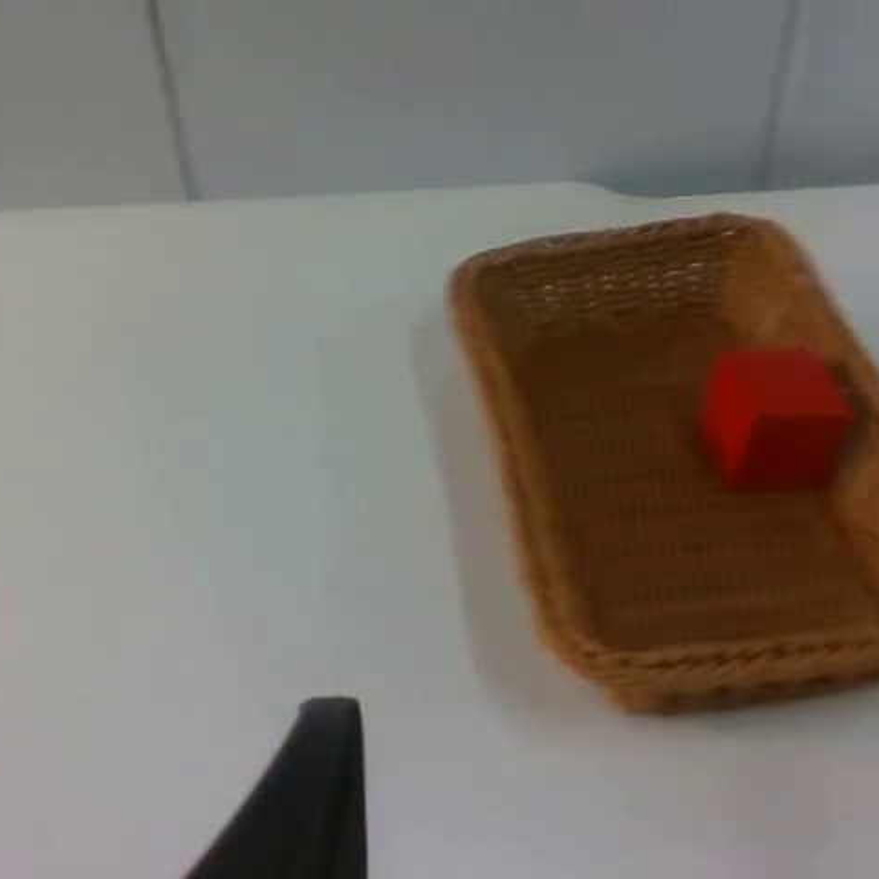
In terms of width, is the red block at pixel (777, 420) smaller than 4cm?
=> nope
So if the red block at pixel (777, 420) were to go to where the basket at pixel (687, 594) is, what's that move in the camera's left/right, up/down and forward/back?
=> left 4.3cm, down 8.0cm and back 0.7cm
